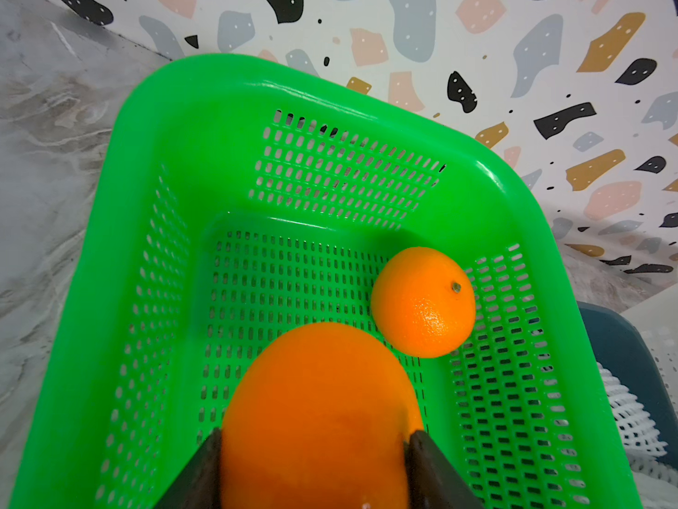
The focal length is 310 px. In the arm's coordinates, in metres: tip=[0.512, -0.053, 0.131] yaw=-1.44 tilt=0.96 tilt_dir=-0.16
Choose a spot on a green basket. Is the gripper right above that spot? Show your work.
Green basket: pixel (210, 79)
Where the gripper would land: (312, 449)
Gap right in the picture ≈ -0.048 m
Gap up in the picture ≈ 0.147 m
Picture right, in the arm's axes = (cos(yaw), sin(yaw)) = (cos(-1.44), sin(-1.44)) = (0.130, -0.991)
Picture up, in the arm's axes = (-sin(yaw), cos(yaw)) = (0.991, 0.130)
Move = gap right × picture right + gap up × picture up = -0.048 × (0.130, -0.991) + 0.147 × (0.991, 0.130) = (0.139, 0.067) m
New position = tip + move = (0.512, -0.053) + (0.139, 0.067) = (0.651, 0.014) m
Length of the move = √(0.139² + 0.067²) = 0.154 m
Lined up (within 0.02 m)? 0.154 ≥ 0.02, so no
